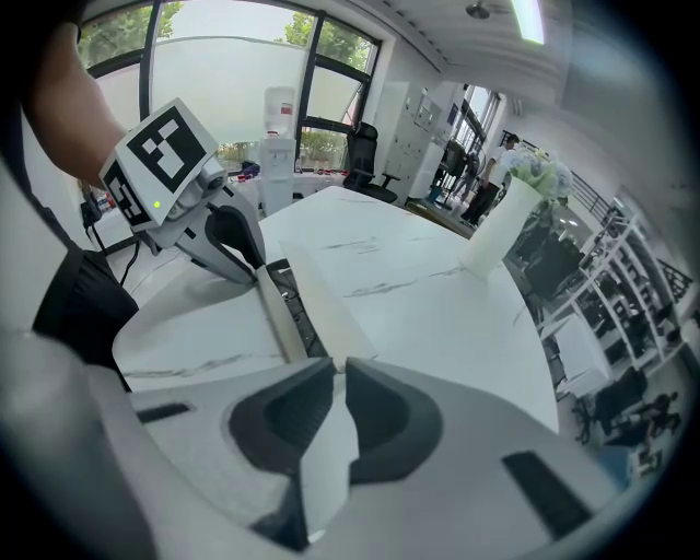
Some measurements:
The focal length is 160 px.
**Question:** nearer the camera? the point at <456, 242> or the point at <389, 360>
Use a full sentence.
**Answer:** Looking at the point at <456, 242> and the point at <389, 360>, the camera sits closer to the point at <389, 360>.

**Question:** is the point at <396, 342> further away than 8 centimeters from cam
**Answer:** Yes.

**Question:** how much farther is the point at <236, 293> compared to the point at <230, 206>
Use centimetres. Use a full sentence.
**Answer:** From the viewpoint, the point at <236, 293> is farther than the point at <230, 206> by approximately 3.2 centimeters.

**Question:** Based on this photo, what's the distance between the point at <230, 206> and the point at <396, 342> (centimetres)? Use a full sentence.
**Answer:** A straight line from the point at <230, 206> to the point at <396, 342> would be 25.5 centimeters long.

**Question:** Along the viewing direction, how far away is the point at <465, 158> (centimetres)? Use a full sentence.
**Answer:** The point at <465, 158> lies at roughly 270.5 centimeters from the camera.

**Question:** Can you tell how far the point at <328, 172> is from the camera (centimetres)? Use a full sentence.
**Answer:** From the viewpoint of this photo, the point at <328, 172> is 199.3 centimeters away.

